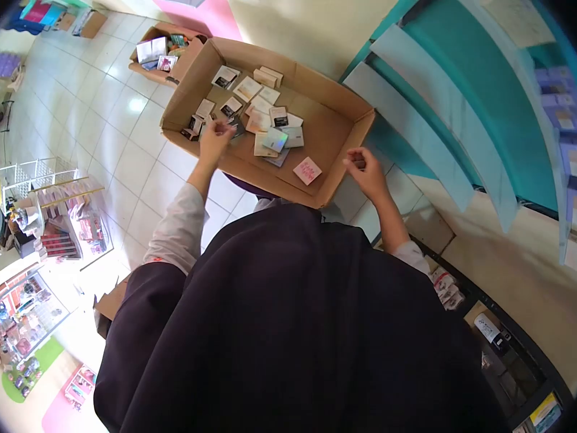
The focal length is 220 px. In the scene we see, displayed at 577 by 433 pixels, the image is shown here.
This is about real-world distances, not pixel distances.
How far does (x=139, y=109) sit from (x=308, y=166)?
1.21 m

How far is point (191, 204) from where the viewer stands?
1.206ft

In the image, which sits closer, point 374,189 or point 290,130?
point 374,189

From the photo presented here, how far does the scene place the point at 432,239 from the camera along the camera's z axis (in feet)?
4.41

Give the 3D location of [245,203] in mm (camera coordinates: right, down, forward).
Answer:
(-248, -75, 1271)

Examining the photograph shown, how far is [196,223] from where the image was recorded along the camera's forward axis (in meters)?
0.37

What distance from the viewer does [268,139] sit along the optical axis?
68.9 centimetres

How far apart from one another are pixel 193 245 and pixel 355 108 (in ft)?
1.93

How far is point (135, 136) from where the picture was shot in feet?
3.69

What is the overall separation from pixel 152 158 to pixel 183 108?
2.443 ft

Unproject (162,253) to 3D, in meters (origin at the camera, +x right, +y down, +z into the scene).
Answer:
(-0.194, 0.056, 0.300)

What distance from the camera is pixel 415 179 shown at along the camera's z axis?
4.064ft

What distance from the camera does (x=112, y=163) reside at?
1.16m

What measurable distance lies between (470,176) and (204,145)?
0.85 meters

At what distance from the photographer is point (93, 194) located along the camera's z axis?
1.11m

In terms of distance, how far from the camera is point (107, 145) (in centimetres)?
112.6

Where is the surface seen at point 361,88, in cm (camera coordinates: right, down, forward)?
(20.7, -35.7, 52.2)

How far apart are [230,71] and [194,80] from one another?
14.1 centimetres

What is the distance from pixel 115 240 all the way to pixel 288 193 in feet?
4.67
